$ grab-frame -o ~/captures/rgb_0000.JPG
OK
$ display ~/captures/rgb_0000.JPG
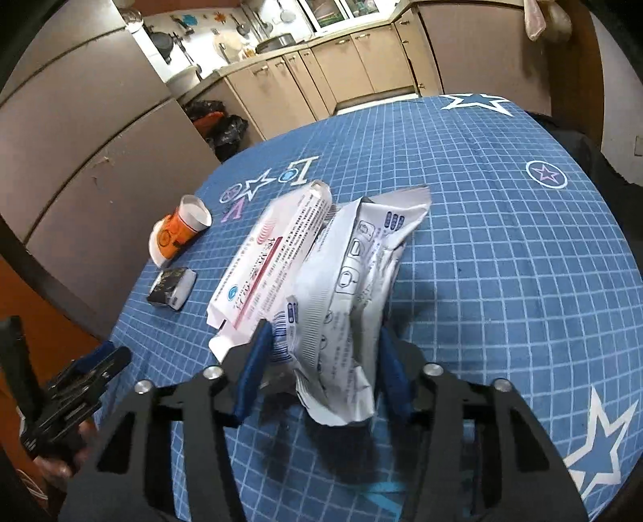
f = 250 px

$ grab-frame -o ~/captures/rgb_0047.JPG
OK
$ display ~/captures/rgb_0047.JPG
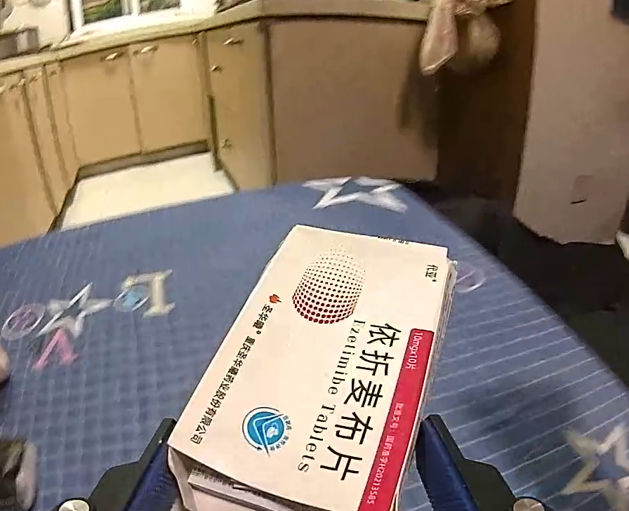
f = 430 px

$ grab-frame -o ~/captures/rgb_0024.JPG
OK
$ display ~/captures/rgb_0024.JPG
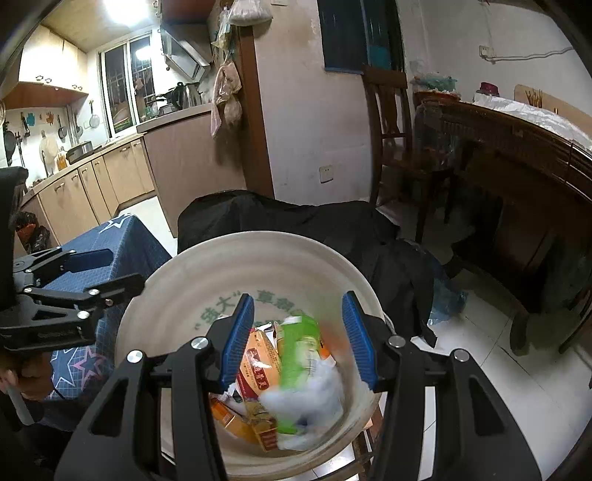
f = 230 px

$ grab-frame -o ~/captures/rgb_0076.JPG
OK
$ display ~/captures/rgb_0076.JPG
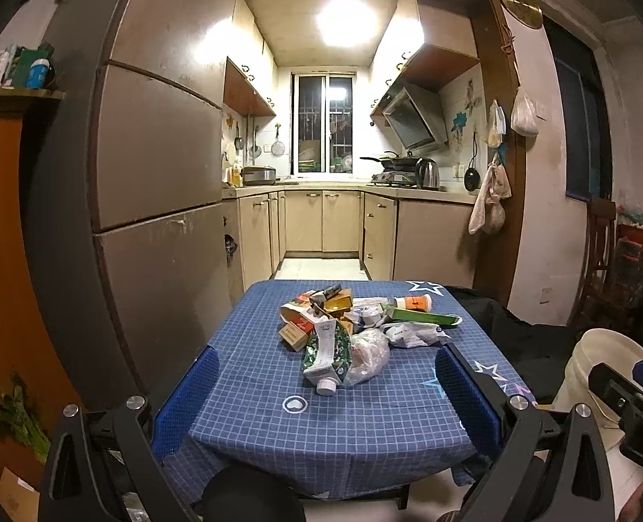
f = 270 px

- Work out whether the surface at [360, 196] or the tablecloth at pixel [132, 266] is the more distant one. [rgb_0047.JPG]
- Looks like the surface at [360, 196].
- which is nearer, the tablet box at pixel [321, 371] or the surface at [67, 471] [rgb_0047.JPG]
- The tablet box at pixel [321, 371] is closest.
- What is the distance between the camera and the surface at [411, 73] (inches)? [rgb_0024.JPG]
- Approximately 41.9 inches.
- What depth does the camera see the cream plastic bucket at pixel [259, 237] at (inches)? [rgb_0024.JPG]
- Somewhere near 10.3 inches.
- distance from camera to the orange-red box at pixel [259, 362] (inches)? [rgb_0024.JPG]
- About 10.5 inches.
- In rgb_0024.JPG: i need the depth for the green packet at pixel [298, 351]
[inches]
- The depth is 9.9 inches.
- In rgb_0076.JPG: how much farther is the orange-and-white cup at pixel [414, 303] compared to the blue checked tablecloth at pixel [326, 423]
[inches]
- The orange-and-white cup at pixel [414, 303] is farther by 9.8 inches.
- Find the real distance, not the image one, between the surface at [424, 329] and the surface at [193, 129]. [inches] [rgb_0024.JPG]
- Straight line: 53.3 inches.
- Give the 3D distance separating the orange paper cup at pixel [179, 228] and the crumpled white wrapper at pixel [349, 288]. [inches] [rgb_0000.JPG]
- My estimate is 9.9 inches.
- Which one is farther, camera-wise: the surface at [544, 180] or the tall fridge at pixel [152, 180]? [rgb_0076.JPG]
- The surface at [544, 180] is the more distant one.
